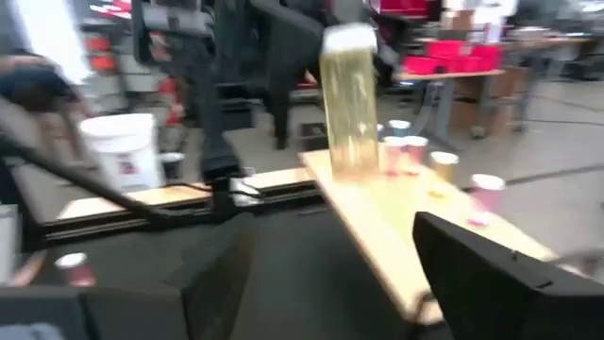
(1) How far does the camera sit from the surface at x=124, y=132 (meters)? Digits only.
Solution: 2.08
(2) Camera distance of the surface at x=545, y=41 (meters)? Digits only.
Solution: 3.10
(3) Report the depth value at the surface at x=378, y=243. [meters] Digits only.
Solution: 0.36
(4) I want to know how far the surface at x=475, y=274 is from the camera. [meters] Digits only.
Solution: 0.07
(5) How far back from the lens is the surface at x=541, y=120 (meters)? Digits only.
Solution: 3.85
